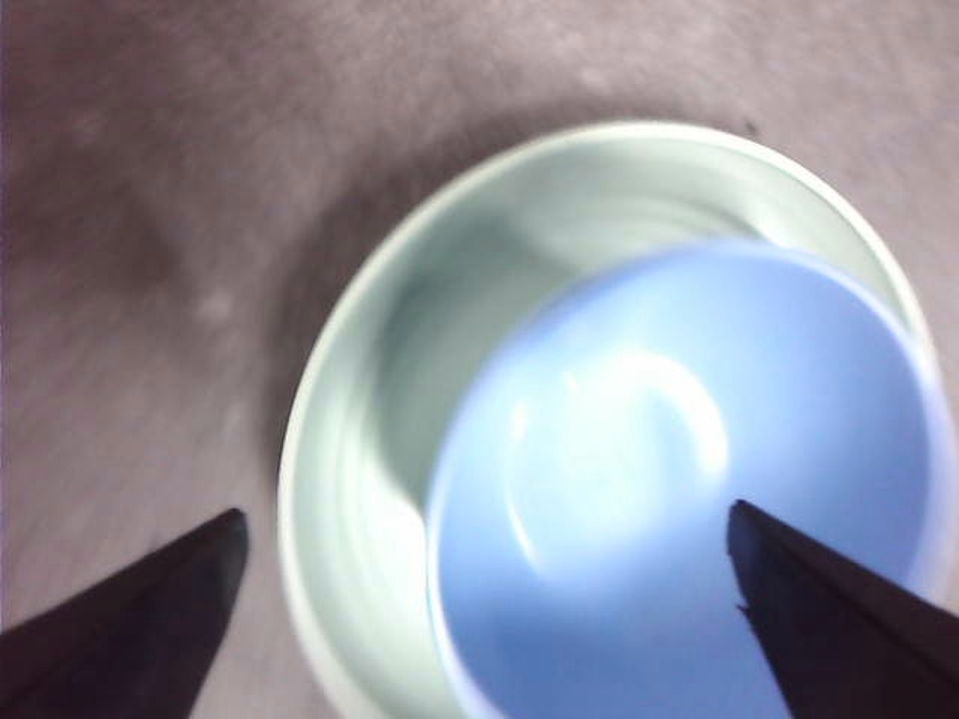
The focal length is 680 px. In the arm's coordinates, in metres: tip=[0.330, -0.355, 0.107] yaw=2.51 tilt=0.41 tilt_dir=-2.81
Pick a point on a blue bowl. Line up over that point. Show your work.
Blue bowl: at (705, 378)
Where the gripper would land: (452, 479)
Offset right in the image ~ 0.087 m
Offset up in the image ~ 0.022 m
Image right, in the arm's axes = (cos(yaw), sin(yaw)) = (cos(2.51), sin(2.51)) = (-0.807, 0.590)
Image up, in the arm's axes = (-sin(yaw), cos(yaw)) = (-0.590, -0.807)
Move = offset right * image right + offset up * image up = 0.087 * (-0.807, 0.590) + 0.022 * (-0.590, -0.807) = (-0.083, 0.034) m
New position = tip + move = (0.330, -0.355) + (-0.083, 0.034) = (0.247, -0.321) m
Length of the move = sqrt((-0.083)**2 + 0.034**2) = 0.090 m
Lined up already (within 0.02 m)? 0.090 >= 0.02, so no
